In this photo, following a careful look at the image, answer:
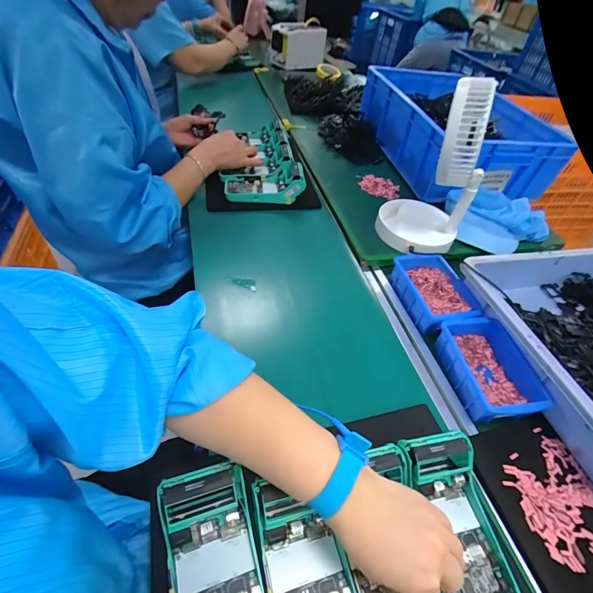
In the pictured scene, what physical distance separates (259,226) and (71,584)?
2.101 feet

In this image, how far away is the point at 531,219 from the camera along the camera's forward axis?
0.656 m

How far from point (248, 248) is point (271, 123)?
306mm

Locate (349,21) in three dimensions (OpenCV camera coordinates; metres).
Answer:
(0.229, -1.195, 1.466)

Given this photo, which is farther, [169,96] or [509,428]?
[169,96]

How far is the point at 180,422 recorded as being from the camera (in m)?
0.278

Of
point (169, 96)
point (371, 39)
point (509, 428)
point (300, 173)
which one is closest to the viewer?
point (509, 428)

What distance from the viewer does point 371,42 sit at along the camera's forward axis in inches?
82.47

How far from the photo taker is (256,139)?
0.854 m

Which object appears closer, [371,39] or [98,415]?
[98,415]

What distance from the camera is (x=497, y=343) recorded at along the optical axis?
0.512 meters

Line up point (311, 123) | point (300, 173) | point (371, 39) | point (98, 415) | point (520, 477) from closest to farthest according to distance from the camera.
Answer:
point (98, 415) < point (520, 477) < point (300, 173) < point (311, 123) < point (371, 39)

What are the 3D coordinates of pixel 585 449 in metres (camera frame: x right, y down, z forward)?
(0.343, 0.182, 0.401)

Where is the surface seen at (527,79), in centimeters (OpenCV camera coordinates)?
(93.1, -87.4, 136.4)

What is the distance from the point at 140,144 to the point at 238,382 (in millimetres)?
464

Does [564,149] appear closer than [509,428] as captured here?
No

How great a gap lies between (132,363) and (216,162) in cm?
57.3

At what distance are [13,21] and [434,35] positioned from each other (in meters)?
1.921

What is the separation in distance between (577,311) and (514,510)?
15.45 inches

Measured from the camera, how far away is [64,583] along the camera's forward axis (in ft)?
0.634

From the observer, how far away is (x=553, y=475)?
15.93 inches

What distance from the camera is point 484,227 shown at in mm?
690

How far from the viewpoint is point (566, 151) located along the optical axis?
0.687 m
